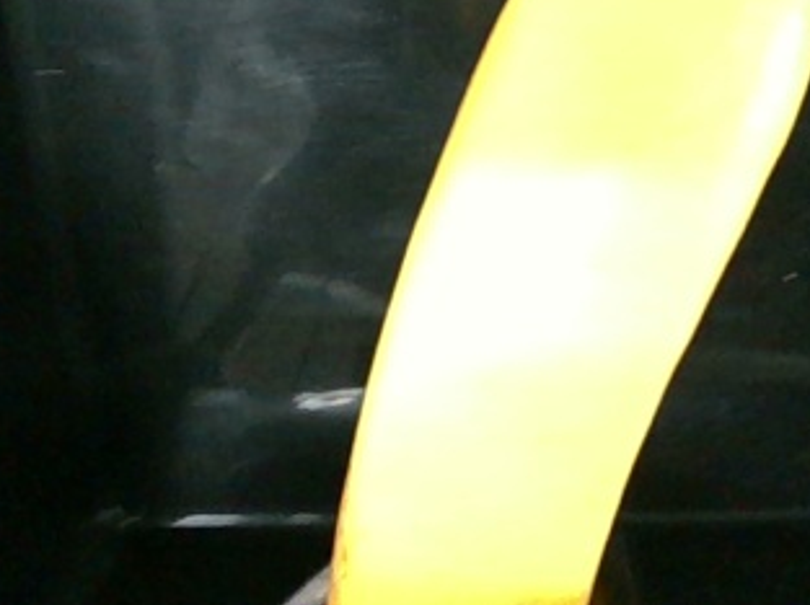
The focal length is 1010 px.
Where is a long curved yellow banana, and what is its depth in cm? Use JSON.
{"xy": [632, 99], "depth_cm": 10.1}
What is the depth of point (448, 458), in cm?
10.6
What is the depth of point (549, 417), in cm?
10.5
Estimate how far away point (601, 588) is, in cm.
13.5
